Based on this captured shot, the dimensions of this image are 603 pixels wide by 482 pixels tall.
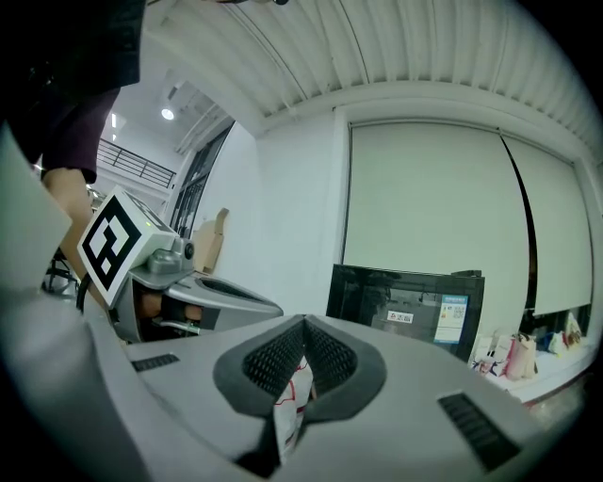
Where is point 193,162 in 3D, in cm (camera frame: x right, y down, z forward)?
(-384.8, -273.6, 385.1)

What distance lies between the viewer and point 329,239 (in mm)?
942

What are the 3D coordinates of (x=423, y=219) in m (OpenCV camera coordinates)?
(0.867, -0.152, 0.850)

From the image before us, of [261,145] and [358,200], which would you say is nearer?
[358,200]

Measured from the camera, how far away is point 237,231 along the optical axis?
1503 mm

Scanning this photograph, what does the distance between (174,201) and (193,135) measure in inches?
94.88

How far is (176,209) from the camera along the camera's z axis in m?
3.574

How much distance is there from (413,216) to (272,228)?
1146 mm

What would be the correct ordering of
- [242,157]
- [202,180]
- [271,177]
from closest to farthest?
[271,177] → [242,157] → [202,180]

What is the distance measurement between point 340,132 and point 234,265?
5.551 feet

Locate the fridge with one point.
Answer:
(405,306)

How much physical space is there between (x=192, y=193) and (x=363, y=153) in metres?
4.107

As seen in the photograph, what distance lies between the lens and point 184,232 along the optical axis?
287.1 cm

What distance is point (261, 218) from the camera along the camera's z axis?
1.360 metres

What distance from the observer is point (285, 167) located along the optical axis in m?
1.368

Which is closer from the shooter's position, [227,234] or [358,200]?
[358,200]

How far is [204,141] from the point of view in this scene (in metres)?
3.653

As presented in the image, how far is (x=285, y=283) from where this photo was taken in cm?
108.2
